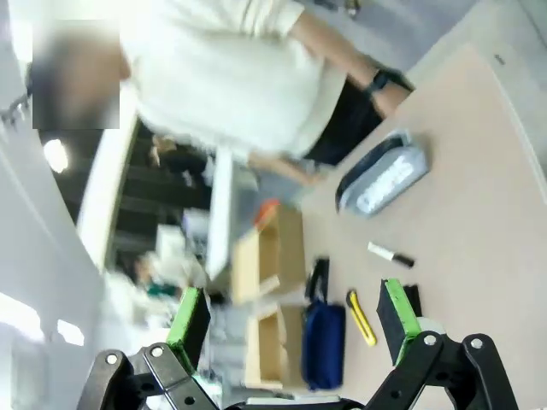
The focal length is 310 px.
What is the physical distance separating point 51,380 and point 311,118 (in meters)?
3.968

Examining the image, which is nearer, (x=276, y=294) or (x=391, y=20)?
(x=276, y=294)

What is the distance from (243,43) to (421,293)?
0.660 metres

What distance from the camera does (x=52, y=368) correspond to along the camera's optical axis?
8.845ft

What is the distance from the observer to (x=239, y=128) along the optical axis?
82.5cm

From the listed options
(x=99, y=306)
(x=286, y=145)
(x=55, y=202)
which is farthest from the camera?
(x=99, y=306)

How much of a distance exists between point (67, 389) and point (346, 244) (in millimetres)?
4513

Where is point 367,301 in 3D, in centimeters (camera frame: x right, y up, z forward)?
(19.9, -19.4, 62.6)

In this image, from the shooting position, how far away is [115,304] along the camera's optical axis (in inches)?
220.72

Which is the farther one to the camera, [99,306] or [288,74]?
[99,306]

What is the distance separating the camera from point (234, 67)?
69.1cm

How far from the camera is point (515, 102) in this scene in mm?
982

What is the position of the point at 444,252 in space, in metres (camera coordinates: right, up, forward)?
(0.279, -0.067, 0.454)

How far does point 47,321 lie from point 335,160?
363.9 cm

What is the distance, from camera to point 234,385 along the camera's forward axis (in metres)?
2.524

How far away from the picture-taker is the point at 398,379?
0.075 meters

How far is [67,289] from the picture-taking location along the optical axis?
3563 millimetres

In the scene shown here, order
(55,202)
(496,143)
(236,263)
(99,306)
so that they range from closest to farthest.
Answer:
(496,143)
(236,263)
(55,202)
(99,306)

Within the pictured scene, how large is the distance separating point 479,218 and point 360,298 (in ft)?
1.100

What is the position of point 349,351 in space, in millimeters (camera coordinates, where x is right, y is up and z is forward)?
(172, -318, 643)

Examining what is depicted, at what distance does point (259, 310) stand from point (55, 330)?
3322 millimetres

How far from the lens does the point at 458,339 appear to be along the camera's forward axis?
0.389 meters

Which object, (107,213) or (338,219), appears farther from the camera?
(107,213)
